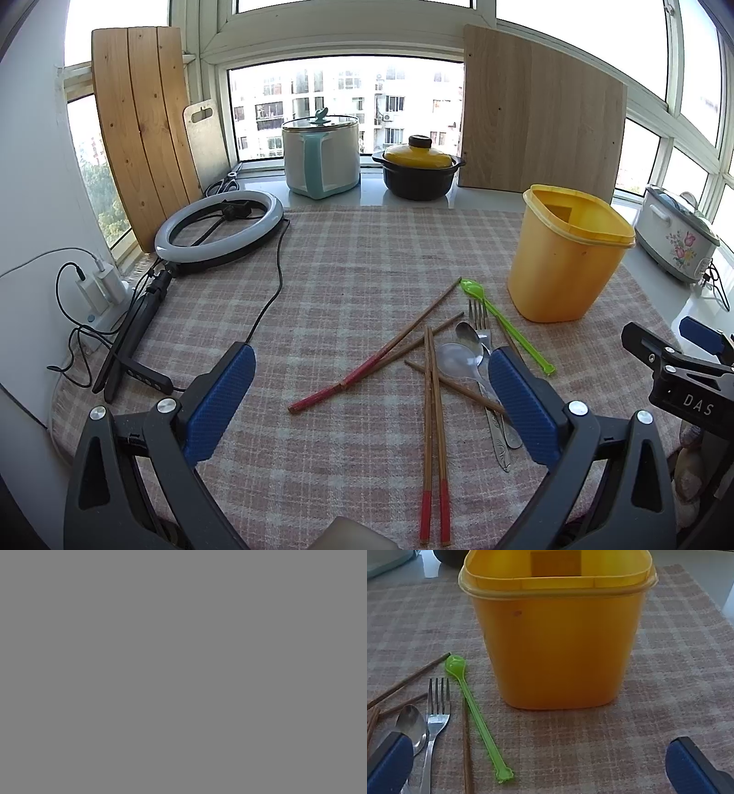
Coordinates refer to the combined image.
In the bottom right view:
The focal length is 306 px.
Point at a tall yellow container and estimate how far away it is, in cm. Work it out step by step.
Position in the image: (557, 619)
Endpoints: (478, 620), (640, 614)
Size in pixels = sqrt((640 - 478)**2 + (620 - 614)**2) = 162 px
True size ~ 12.0 cm
Depth = focal length * true size / size in pixels = 306 * 12.0 / 162 = 22.7 cm
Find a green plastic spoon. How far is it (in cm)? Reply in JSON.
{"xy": [478, 713], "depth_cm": 28.4}
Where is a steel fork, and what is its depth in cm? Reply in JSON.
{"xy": [434, 729], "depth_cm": 27.0}
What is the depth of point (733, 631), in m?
0.358
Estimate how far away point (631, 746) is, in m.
0.251
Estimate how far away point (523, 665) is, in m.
0.242
